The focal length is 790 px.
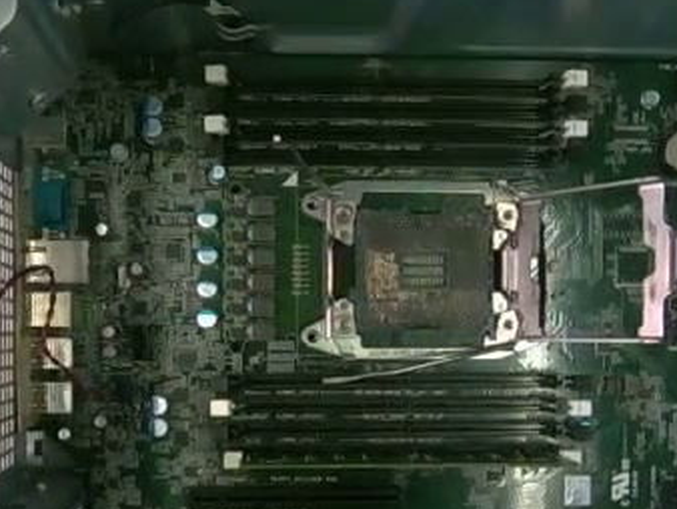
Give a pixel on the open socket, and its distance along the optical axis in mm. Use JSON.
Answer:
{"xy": [429, 267], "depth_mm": 346}

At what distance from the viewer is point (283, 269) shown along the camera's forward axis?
1.113ft

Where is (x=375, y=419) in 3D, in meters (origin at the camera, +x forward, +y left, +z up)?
(0.337, -0.016, -0.071)

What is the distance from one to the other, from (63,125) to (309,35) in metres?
0.107

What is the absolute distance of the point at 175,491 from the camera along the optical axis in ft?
1.064

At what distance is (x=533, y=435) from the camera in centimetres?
34.3

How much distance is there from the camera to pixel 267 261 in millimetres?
333

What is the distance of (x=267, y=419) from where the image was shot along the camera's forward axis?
32.9cm

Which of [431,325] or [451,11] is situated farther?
[431,325]

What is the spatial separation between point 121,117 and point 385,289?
0.134m

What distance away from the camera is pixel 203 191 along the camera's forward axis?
33.8cm

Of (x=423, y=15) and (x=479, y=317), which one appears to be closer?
(x=423, y=15)

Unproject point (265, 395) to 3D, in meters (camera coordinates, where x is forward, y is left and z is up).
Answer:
(0.330, 0.031, -0.060)

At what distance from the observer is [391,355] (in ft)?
1.120

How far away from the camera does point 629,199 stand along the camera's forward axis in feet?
1.192

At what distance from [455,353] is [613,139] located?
117 mm

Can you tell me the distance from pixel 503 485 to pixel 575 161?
14.4 cm

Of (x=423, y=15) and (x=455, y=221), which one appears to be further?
(x=455, y=221)
